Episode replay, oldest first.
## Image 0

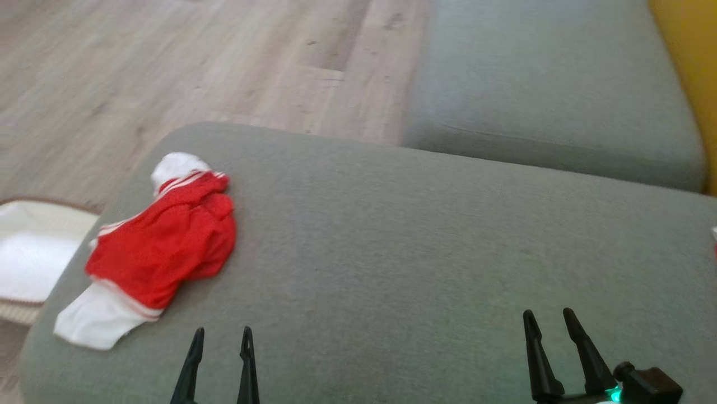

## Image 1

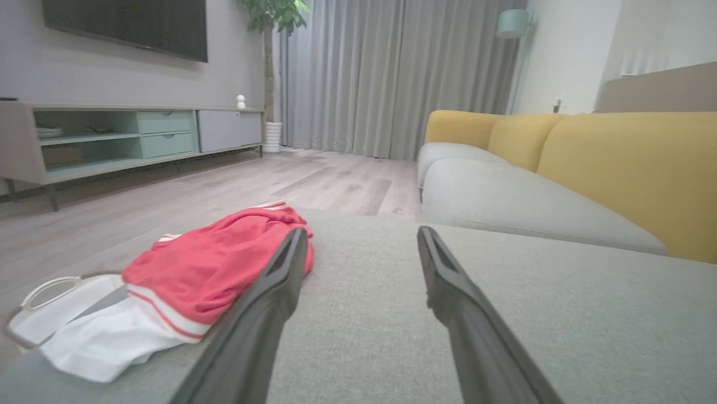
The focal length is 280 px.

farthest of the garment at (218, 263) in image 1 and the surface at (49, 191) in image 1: the surface at (49, 191) in image 1
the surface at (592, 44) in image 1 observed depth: 1.71m
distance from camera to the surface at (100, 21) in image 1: 1.55m
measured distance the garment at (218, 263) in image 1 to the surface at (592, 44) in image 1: 2.39m
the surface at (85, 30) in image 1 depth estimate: 1.49m
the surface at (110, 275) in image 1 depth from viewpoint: 0.64m
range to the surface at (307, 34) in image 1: 3.61m
